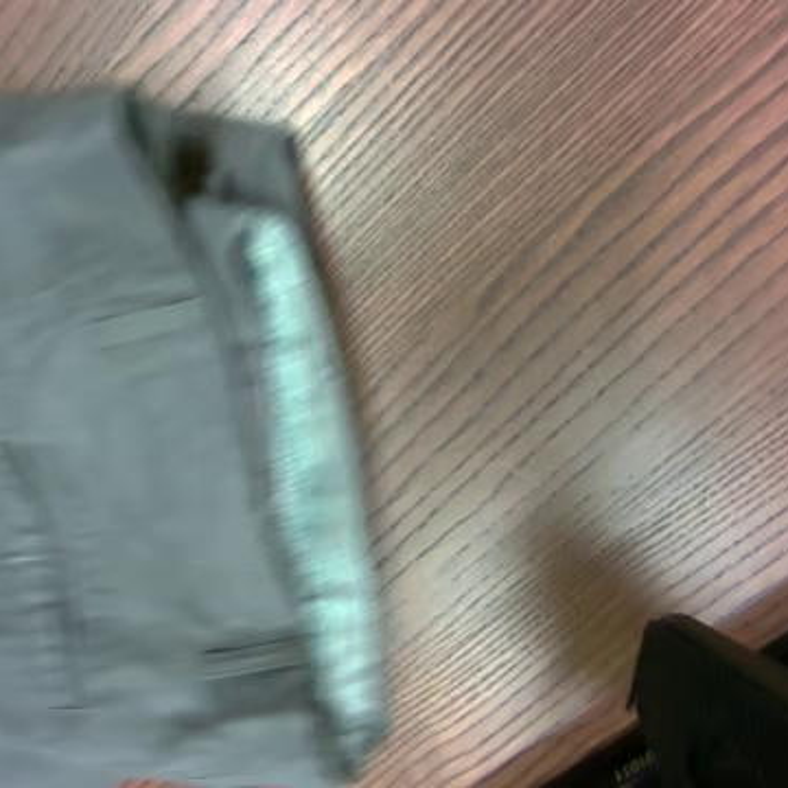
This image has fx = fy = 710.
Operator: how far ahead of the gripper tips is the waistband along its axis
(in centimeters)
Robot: The forward offset of the waistband from the gripper's fingertips along the gripper's pointing direction is 18.5 centimetres.
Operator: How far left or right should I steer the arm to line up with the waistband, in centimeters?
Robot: Lining my fingers up with the waistband takes a sideways move of 0.3 centimetres left.
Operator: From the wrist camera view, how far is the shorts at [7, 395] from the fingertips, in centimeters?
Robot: The distance from the fingertips to the shorts is 24.4 centimetres.
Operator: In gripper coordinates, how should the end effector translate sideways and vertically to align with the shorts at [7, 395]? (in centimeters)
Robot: The alignment correction needed for the shorts at [7, 395] in the gripper frame is 12.7 centimetres left and 5.5 centimetres down.
